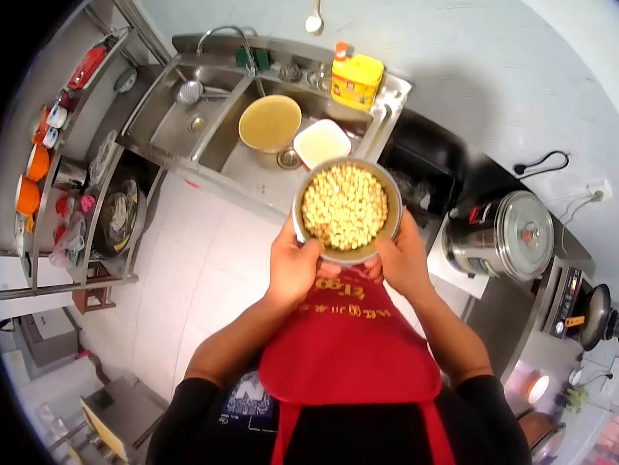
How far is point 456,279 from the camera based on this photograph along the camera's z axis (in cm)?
112.2

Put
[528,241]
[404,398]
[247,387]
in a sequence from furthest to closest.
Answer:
[528,241]
[247,387]
[404,398]

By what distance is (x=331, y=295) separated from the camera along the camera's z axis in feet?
1.283

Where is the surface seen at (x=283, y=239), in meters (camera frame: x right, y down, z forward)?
(-0.037, 0.010, 0.335)

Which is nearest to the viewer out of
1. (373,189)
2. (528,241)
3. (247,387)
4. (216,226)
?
(247,387)

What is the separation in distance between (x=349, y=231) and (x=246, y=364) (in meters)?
0.258

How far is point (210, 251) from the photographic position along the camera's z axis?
4.997 ft

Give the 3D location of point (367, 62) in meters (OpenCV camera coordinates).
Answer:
(0.139, -0.482, 0.531)

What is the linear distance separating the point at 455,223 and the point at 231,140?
46.62 inches

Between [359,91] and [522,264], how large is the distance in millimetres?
865

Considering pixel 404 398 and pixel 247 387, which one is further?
pixel 247 387

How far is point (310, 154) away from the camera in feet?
2.840

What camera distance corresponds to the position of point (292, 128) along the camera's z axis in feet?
2.829

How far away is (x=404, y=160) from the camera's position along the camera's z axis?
3.775 ft

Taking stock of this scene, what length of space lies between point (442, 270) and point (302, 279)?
114.9 cm

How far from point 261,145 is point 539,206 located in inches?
47.35

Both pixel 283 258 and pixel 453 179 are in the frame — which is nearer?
pixel 283 258

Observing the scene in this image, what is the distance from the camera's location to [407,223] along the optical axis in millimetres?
320

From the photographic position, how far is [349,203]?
37.0cm

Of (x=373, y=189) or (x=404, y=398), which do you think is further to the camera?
(x=373, y=189)

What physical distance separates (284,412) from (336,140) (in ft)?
2.846

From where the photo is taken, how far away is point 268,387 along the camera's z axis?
0.655 ft

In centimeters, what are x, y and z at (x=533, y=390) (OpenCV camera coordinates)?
(103.4, 76.2, 54.2)
